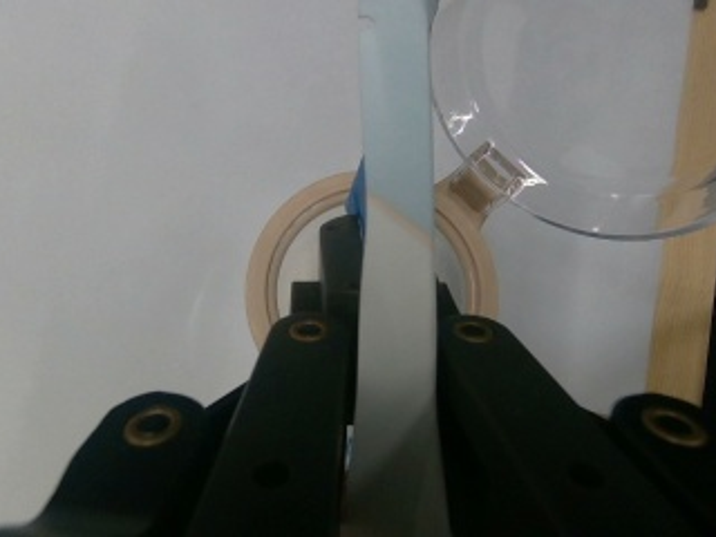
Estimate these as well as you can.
1. Which is nearer to us in this shot, the surface at (x=126, y=305) or the beige tape roll at (x=271, y=262)?
beige tape roll at (x=271, y=262)
2. Need the farther of the surface at (x=90, y=379) and the surface at (x=397, y=450) from the camera.
surface at (x=90, y=379)
3. Let me know the depth of the surface at (x=162, y=233). Measure in centimeters.
24.0
4. Who's closer to the camera, the surface at (x=148, y=343) or the surface at (x=620, y=23)?
surface at (x=148, y=343)
5. In this image, is the surface at (x=106, y=477) over 8.4 cm away from the camera? Answer yes or no.
no
